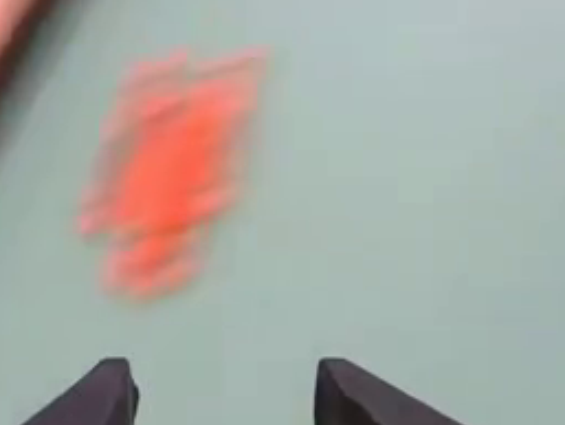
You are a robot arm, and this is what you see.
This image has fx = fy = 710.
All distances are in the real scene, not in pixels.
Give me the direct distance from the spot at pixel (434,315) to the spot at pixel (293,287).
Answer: Somewhere around 1.9 in.
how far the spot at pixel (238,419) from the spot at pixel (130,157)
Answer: Somewhere around 4.6 in.
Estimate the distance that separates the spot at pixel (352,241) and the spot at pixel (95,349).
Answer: About 4.0 in apart.
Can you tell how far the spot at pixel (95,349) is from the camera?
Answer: Approximately 9.8 in.
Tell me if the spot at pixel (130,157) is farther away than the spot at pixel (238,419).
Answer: Yes
